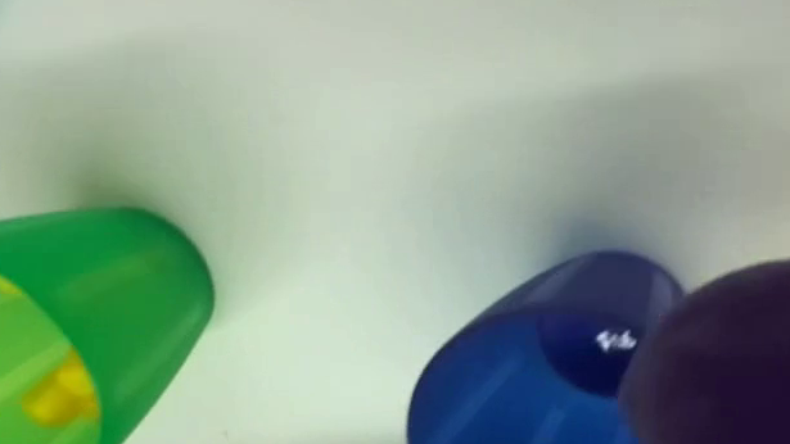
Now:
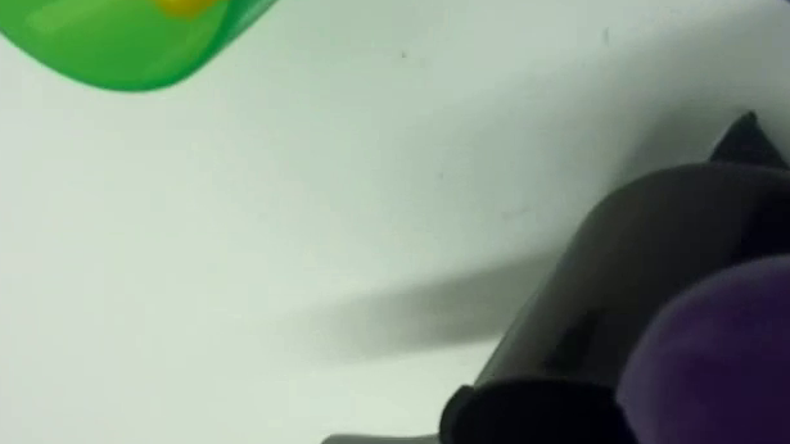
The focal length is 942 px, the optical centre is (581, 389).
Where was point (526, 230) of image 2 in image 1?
out of view
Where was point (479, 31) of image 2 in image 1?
[288, 427]
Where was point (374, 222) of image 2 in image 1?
out of view
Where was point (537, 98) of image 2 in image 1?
out of view
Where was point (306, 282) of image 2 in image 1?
out of view
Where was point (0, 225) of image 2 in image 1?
out of view
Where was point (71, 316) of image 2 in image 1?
out of view
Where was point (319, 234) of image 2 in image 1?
out of view
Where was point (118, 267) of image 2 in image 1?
out of view
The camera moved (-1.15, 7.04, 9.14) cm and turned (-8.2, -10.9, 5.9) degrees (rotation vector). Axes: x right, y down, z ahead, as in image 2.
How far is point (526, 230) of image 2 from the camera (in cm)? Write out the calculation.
Same point in image 1: out of view, so can't triangulate
Depth ≈ 29.3 cm
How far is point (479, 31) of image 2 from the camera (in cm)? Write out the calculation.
Same point in image 1: (288, 427)
Lens distortion: small
With the camera's turn undone = (288, 427) rotated by (8.2, 10.9, -5.9) degrees = (474, 313)
Shift in y = 313 − 31 = 282 px
Pixels from centre = 313 − 389 = -76 px
Depth = (focal length × move down − pixels from centre × move ahead) / shift = (942 × 7.04 − (-76) × 9.14) / 282 = (6631.68 − (-694.64)) / 282 = 7326.32 / 282 = 26.0 cm
